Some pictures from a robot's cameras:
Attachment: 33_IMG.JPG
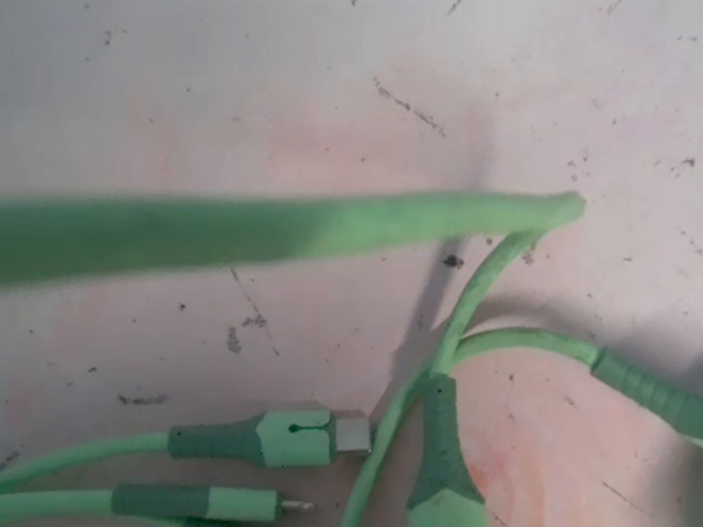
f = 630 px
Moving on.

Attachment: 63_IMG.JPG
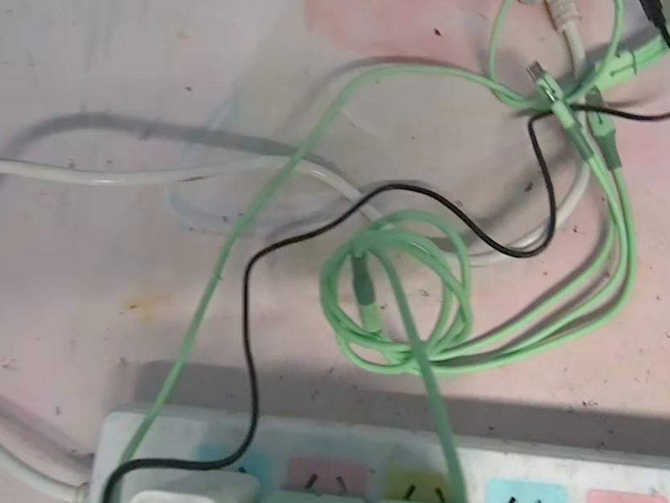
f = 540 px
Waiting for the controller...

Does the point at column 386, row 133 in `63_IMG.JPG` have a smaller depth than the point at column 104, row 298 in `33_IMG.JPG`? No.
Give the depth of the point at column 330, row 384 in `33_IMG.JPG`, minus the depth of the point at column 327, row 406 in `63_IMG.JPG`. -14.2 cm.
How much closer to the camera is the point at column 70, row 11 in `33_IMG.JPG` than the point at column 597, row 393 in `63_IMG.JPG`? 10.6 cm.
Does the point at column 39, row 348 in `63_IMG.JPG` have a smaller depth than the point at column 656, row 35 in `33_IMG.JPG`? No.
